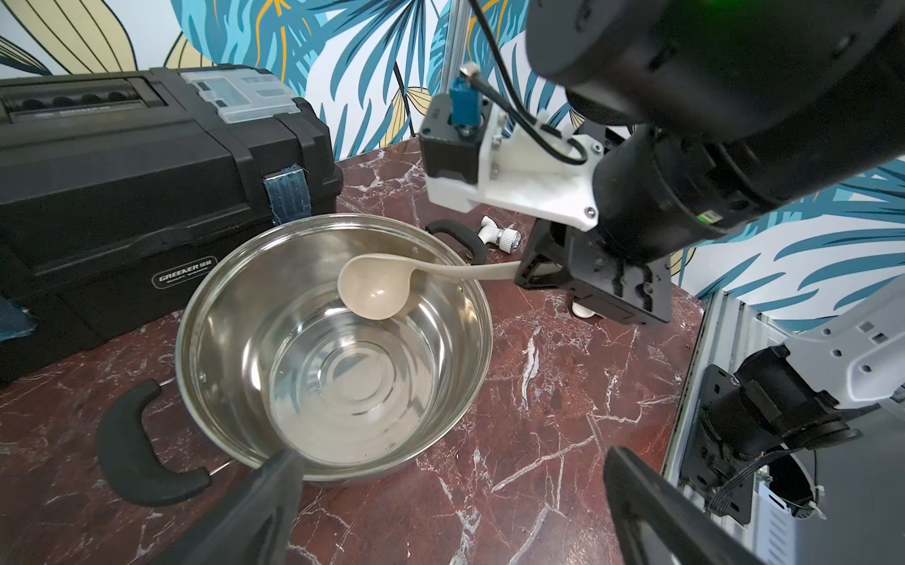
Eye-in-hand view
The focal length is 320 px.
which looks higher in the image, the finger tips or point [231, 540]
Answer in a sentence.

The finger tips are higher in the image.

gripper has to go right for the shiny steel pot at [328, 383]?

no

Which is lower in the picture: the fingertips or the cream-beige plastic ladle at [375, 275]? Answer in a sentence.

In the picture, the fingertips appear lower than the cream-beige plastic ladle at [375, 275].

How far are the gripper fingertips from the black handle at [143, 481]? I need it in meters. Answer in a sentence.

From the end effector fingertips to the black handle at [143, 481] it is 0.201 m.

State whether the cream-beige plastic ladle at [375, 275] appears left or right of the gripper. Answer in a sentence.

Relative to the end effector, the cream-beige plastic ladle at [375, 275] falls on the left.

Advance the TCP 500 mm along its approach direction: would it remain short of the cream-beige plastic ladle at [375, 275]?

no

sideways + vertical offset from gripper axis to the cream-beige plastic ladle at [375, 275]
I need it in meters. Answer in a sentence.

To center the cream-beige plastic ladle at [375, 275] on the tool axis, the gripper moves 0.092 m to the left and 0.078 m down.

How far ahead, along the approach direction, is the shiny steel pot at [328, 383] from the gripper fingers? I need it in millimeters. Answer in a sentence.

Looking down the gripper's axis, the fingertips are behind the shiny steel pot at [328, 383] by 209 mm.

